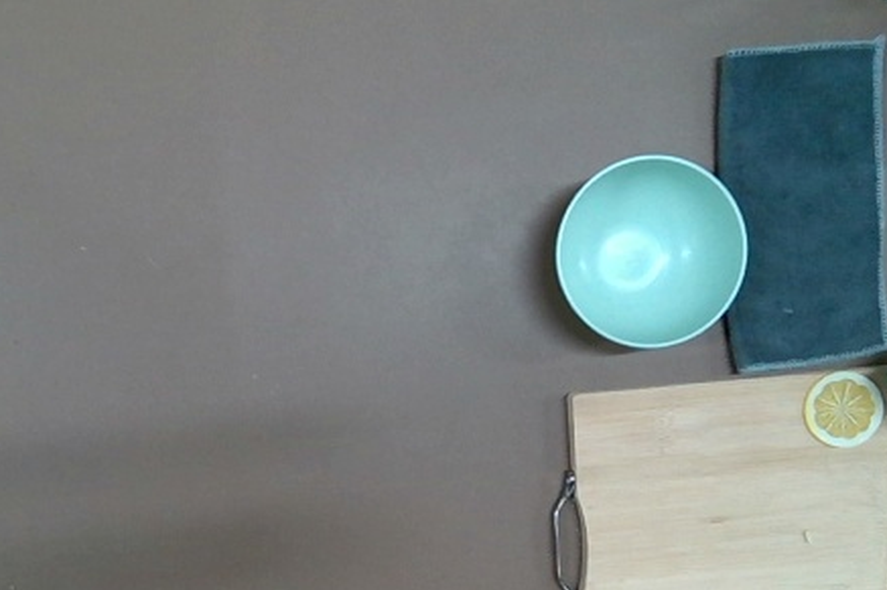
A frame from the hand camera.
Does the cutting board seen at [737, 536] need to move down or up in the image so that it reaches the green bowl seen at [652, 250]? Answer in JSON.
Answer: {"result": "up"}
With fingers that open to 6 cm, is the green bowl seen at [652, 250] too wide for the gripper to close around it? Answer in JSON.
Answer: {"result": true}
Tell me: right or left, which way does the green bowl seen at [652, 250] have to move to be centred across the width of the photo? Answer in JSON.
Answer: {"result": "left"}
